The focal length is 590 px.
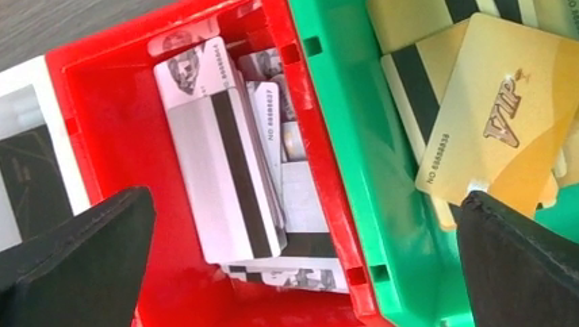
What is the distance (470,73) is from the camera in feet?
0.824

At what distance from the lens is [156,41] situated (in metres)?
0.253

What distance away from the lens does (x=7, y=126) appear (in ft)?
1.150

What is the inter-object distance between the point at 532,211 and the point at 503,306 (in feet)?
0.495

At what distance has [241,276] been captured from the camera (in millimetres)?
323

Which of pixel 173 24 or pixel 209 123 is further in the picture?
pixel 209 123

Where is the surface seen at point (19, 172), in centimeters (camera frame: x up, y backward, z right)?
(-0.5, -35.3, -16.0)

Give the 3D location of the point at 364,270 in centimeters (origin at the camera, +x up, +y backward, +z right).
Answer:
(-4.0, -22.2, 2.9)

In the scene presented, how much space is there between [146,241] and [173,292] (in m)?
0.152

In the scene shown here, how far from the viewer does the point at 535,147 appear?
24.6 cm

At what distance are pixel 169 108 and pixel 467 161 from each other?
0.154 m

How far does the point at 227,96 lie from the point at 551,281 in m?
0.215

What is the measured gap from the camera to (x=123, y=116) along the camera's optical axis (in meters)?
0.287

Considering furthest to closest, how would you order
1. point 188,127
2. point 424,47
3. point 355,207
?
point 188,127 > point 424,47 > point 355,207

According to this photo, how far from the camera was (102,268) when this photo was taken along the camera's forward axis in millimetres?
119

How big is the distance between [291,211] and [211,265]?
64mm

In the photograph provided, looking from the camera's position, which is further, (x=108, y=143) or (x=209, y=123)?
(x=209, y=123)

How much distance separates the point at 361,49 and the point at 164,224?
5.20 inches

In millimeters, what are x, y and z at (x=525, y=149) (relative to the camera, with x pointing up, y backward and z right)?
(6, -248, 102)

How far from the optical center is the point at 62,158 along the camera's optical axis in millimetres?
271

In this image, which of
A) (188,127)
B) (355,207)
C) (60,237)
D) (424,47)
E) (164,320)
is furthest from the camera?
(188,127)

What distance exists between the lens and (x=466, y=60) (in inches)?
9.87

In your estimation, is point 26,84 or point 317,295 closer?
point 26,84
